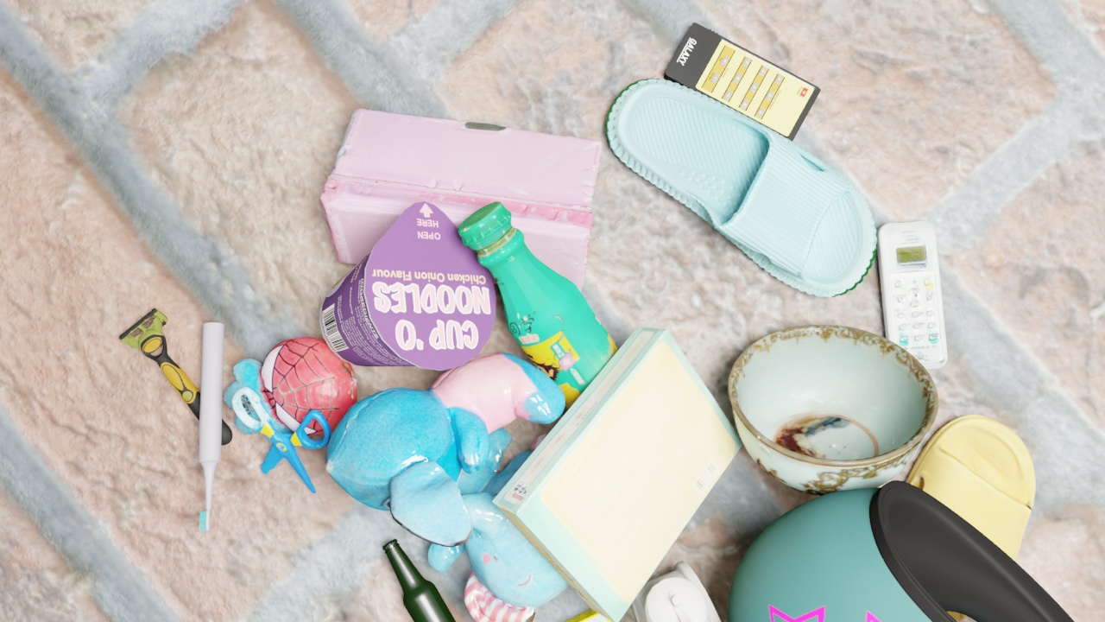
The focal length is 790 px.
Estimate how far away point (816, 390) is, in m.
0.617
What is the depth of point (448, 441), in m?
0.585
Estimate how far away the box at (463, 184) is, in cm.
71.8
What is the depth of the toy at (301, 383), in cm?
71.6
